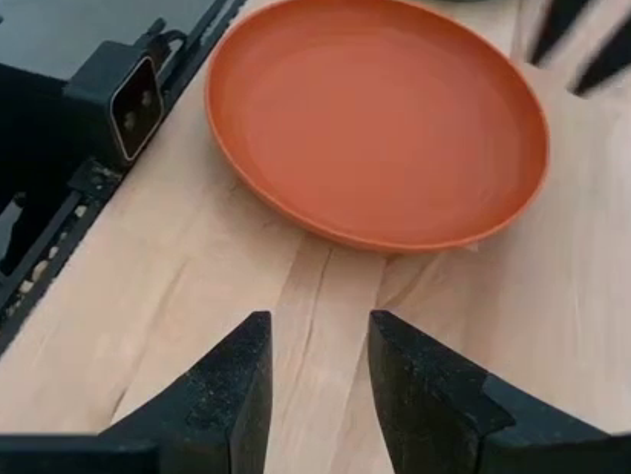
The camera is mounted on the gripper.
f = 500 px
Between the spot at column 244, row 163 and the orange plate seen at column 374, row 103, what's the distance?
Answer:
Approximately 9.8 cm
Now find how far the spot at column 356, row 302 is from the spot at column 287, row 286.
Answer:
Approximately 3.5 cm
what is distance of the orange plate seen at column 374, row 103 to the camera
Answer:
Approximately 31.0 cm
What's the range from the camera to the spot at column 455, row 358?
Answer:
Approximately 8.4 cm
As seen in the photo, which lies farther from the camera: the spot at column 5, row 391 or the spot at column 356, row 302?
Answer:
The spot at column 356, row 302
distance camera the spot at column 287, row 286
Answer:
Approximately 24.3 cm
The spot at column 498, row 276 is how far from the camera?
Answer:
Approximately 26.9 cm
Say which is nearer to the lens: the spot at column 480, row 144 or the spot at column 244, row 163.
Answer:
The spot at column 244, row 163
